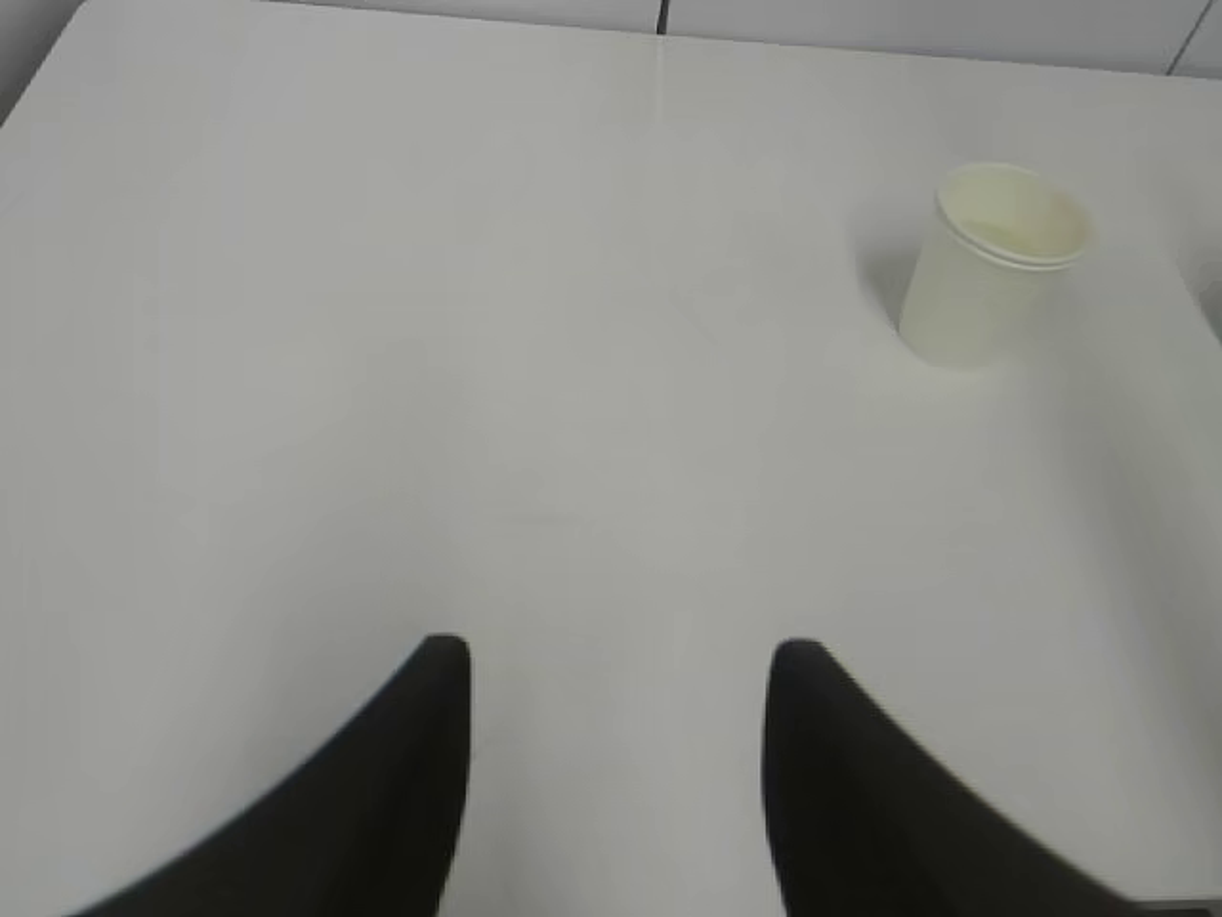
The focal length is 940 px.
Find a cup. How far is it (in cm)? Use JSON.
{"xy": [1007, 230], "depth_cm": 48.4}
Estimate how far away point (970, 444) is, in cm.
46.1
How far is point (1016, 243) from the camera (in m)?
0.485
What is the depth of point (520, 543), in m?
0.395
